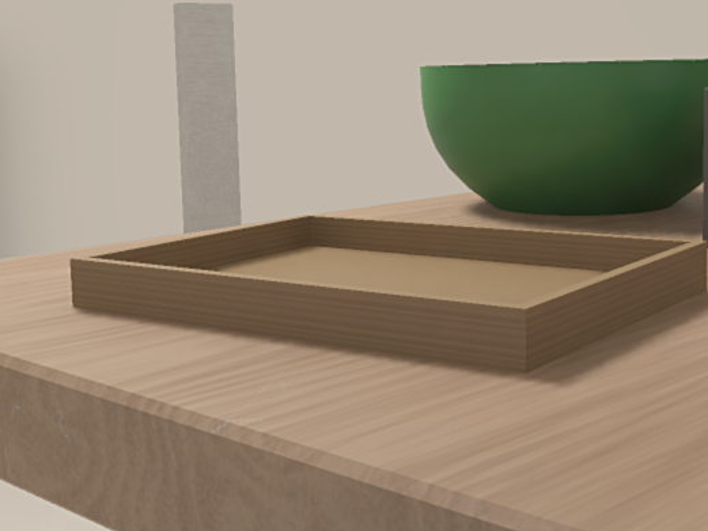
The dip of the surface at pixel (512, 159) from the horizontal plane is 59 degrees.
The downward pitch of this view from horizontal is 10 degrees.
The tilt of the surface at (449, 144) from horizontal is 68 degrees.
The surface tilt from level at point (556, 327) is 90 degrees.
